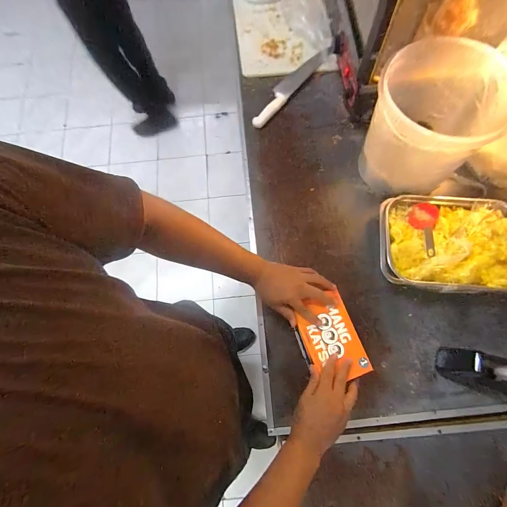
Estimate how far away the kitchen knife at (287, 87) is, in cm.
76.5
